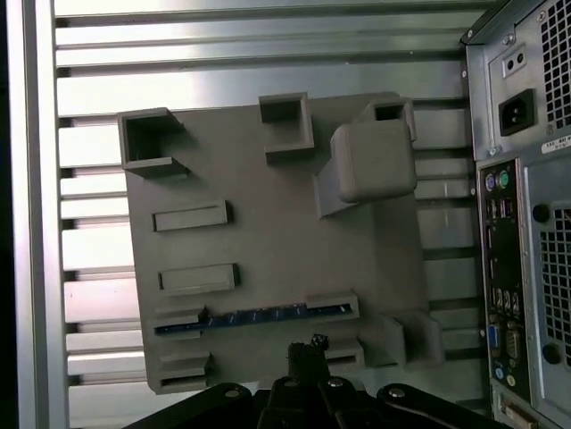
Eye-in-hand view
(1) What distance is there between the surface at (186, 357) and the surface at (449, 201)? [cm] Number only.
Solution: 23.6
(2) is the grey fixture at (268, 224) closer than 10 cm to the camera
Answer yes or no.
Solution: No
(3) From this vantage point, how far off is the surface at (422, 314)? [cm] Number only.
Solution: 25.1
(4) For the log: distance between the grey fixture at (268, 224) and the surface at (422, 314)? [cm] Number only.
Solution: 12.8
